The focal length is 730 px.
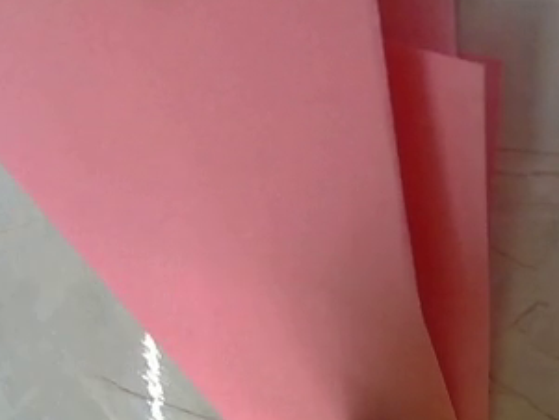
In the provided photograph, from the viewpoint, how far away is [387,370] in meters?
0.08

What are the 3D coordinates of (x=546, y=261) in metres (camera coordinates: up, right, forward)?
(-0.005, 0.025, 0.065)

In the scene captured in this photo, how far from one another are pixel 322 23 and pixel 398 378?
1.55 inches

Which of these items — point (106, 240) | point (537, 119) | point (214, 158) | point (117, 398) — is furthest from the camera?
point (117, 398)

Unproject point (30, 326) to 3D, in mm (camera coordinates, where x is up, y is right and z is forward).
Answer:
(-20, -42, 131)

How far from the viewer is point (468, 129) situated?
0.06 metres

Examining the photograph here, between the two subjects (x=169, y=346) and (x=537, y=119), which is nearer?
(x=537, y=119)

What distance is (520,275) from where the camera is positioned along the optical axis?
6.7 cm

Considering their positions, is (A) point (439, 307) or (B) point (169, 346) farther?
(B) point (169, 346)

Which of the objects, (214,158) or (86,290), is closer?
(214,158)

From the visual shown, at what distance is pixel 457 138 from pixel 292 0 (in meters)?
0.02

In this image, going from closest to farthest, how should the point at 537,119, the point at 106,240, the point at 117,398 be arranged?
the point at 537,119, the point at 106,240, the point at 117,398

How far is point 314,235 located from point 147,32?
28 mm

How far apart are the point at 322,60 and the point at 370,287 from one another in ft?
0.08

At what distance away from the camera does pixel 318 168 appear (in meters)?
0.07

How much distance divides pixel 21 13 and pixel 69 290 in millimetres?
45

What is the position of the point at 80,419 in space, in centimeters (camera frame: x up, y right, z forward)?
(-3.8, -3.6, 13.7)

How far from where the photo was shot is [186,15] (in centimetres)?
7.5

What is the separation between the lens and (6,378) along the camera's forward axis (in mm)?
147

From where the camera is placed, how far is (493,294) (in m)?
0.07

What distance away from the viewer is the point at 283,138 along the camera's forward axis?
7.4 cm

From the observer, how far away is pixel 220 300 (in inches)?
3.67

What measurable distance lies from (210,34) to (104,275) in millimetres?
48
